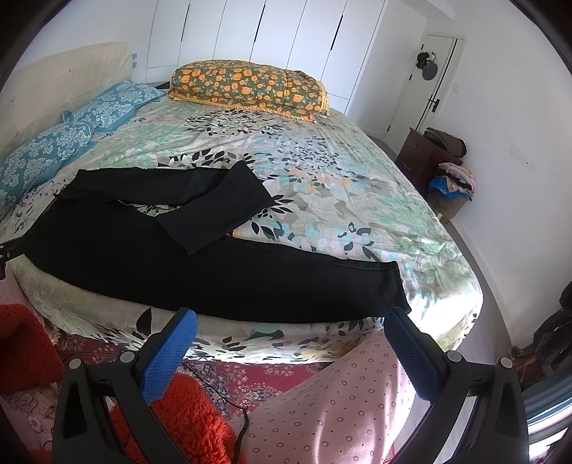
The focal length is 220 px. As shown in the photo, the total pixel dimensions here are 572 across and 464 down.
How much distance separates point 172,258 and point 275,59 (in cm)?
222.8

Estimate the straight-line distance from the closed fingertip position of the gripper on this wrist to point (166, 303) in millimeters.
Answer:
207

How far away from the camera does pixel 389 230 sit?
0.557 m

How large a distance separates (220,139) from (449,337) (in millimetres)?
1016

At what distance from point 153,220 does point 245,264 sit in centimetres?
18.9

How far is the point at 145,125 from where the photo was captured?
2.093 feet

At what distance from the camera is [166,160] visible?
506 millimetres

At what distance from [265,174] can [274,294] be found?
1.247 ft

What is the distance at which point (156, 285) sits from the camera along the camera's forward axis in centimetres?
26.0

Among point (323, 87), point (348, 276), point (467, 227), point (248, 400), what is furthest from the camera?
point (467, 227)

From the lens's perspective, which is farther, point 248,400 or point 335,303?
point 248,400

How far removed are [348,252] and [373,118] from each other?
2.889 meters

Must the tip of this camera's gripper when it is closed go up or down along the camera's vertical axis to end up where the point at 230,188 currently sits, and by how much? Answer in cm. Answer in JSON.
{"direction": "up", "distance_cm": 15.5}

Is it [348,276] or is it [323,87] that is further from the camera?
[323,87]

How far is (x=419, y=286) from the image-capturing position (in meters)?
0.426

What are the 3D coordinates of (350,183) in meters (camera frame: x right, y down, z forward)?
(0.201, -0.206, 0.685)

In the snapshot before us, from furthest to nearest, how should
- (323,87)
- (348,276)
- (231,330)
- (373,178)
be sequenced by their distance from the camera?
(323,87) → (373,178) → (348,276) → (231,330)

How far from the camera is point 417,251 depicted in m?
0.519

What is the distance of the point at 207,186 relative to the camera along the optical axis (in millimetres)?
450

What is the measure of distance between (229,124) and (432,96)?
249.6cm

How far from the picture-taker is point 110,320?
0.715ft

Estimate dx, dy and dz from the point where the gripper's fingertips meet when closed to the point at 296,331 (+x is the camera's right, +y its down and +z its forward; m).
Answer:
(0.009, 0.094, 0.184)

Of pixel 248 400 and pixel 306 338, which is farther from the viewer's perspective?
pixel 248 400

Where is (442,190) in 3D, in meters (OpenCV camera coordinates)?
(1.303, -0.471, 1.507)

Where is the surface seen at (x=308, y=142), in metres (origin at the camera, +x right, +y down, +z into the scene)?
(0.078, -0.426, 0.836)

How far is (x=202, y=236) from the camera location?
0.333m

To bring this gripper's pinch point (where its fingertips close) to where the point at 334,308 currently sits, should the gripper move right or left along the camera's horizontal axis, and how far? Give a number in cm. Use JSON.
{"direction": "right", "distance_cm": 7.0}
